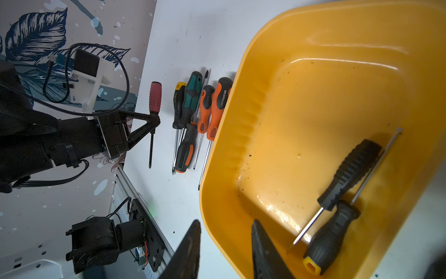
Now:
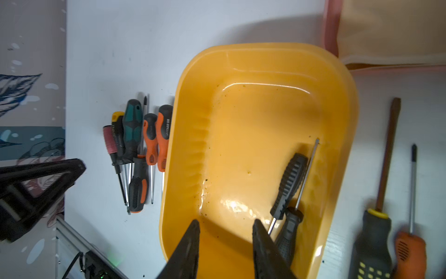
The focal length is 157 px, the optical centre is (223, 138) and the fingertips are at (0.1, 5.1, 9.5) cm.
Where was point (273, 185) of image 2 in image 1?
[326, 172]
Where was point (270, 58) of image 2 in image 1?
[359, 21]
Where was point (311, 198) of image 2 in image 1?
[376, 196]
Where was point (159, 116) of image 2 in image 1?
[217, 87]
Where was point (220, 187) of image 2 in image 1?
[263, 165]
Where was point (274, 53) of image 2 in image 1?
[369, 12]
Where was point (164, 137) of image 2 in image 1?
[218, 107]
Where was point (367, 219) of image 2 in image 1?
out of view
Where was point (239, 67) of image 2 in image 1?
[314, 37]
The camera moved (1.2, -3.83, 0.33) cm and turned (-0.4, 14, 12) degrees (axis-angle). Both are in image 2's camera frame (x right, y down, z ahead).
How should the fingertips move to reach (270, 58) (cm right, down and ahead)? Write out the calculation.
Match in image 1: (359, 21)
Lens distortion: small
With the camera's turn undone = (359, 21) rotated by (0.4, -14, -12) degrees = (281, 17)
Parallax in y = 17 - 58 = -41 px
Pixels from centre = 17 - 138 = -121 px
Depth = (focal length * move down - pixels from centre * move ahead) / parallax = (157 * (-3.83) - (-121) * 0.33) / (-41) = (-601.31 - (-39.93)) / (-41) = -561.38 / (-41) = 13.7 cm
Right of the camera ≈ 4.2 cm
Down from the camera ≈ -6.5 cm
From the fingertips = (right, down, depth) - fingertips = (4.2, -6.5, 13.7) - (0.1, 5.1, 9.5) = (4.1, -11.6, 4.2) cm
Between the fingers? no
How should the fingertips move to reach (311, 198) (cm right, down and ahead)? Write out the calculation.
Match in image 1: (376, 196)
Lens distortion: small
With the camera's turn undone = (376, 196) rotated by (0.4, -14, -12) degrees = (321, 161)
Parallax in y = 161 - 198 = -37 px
Pixels from centre = 161 - 138 = 23 px
Depth = (focal length * move down - pixels from centre * move ahead) / parallax = (157 * (-3.83) - 23 * 0.33) / (-37) = (-601.31 - 7.59) / (-37) = -608.9 / (-37) = 16.5 cm
Right of the camera ≈ 9.3 cm
Down from the camera ≈ 5.9 cm
From the fingertips = (right, down, depth) - fingertips = (9.3, 5.9, 16.5) - (0.1, 5.1, 9.5) = (9.2, 0.8, 7.0) cm
Between the fingers? no
